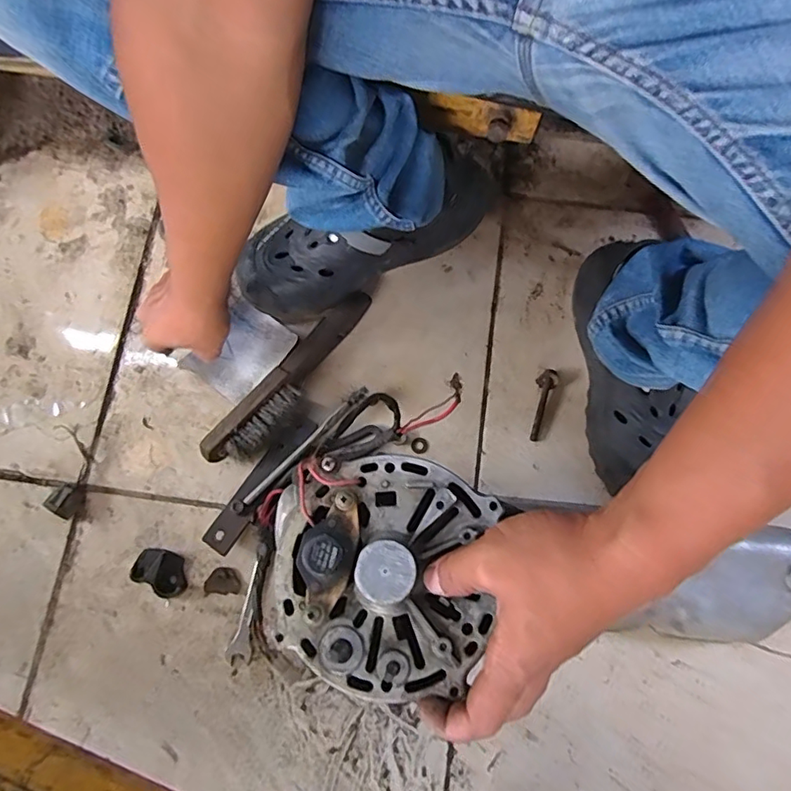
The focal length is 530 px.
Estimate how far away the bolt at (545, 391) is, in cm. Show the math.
Edge pixels: (554, 369), (530, 440)
Physical size parallel to the image plane: about 8.2 cm
Size in pixels = sqrt((554 - 530)^2 + (440 - 369)^2) = 75 px
Depth = focal length * physical size / size in pixels = 530 * 8.2 / 75 = 57.9 cm
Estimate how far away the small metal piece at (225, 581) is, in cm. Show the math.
Edge pixels: (204, 582), (242, 582)
Physical size parallel to the image plane: about 3.8 cm
Size in pixels = 242 - 204 = 38 px
Depth = focal length * physical size / size in pixels = 530 * 3.8 / 38 = 53.0 cm
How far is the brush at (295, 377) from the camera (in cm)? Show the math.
Edge pixels: (366, 295), (205, 459)
Physical size parallel to the image plane: about 24.5 cm
Size in pixels = sqrt((366 - 205)^2 + (459 - 295)^2) = 230 px
Depth = focal length * physical size / size in pixels = 530 * 24.5 / 230 = 56.5 cm
